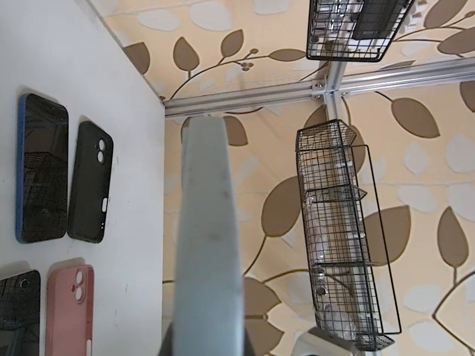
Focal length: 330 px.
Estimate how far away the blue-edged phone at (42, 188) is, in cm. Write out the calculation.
True span ≈ 14.8 cm
Edges: (41, 240), (44, 98)
Span in pixels = sqrt((44 - 41)^2 + (240 - 98)^2) = 142 px
Distance from the camera = focal length * true span / span in pixels = 330 * 14.8 / 142 = 34.4 cm
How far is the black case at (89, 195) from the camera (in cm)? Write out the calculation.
True span ≈ 15.4 cm
Edges: (84, 240), (97, 126)
Span in pixels = sqrt((97 - 84)^2 + (240 - 126)^2) = 115 px
Distance from the camera = focal length * true span / span in pixels = 330 * 15.4 / 115 = 44.2 cm
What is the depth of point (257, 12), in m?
0.585
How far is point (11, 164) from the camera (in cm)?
33.1
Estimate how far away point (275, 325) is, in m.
0.694
